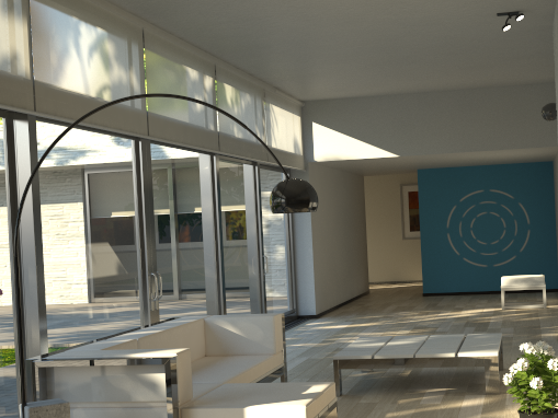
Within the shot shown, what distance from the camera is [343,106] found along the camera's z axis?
44.3 feet

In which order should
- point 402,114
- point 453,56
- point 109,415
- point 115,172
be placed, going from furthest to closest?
point 402,114 → point 453,56 → point 115,172 → point 109,415

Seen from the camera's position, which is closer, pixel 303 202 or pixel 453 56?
pixel 303 202

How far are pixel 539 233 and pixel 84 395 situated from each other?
12.2 meters

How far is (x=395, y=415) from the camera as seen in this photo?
6.40 meters

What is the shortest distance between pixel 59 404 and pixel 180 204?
423 cm

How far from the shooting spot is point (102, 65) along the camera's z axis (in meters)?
7.27

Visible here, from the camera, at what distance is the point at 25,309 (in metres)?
6.20

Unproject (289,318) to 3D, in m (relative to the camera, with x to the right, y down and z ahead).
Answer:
(0.15, 1.50, 13.19)

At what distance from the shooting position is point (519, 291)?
16192 millimetres

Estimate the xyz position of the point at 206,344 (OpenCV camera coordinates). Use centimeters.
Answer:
(-53, 99, 714)

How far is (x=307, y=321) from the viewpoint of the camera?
13296mm

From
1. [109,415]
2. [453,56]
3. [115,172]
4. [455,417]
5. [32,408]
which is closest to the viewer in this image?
[32,408]

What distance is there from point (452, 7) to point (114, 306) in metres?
3.67

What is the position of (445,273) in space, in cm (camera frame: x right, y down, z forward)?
(286, 110, 1652)

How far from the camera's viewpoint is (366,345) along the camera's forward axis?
307 inches

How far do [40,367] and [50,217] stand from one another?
5.08ft

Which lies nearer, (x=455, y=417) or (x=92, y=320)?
(x=455, y=417)

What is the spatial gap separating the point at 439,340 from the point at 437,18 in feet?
9.24

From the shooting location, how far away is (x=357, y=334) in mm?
11351

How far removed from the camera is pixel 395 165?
50.4 feet

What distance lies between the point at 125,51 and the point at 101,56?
1.53 feet

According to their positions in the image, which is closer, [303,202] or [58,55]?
[303,202]
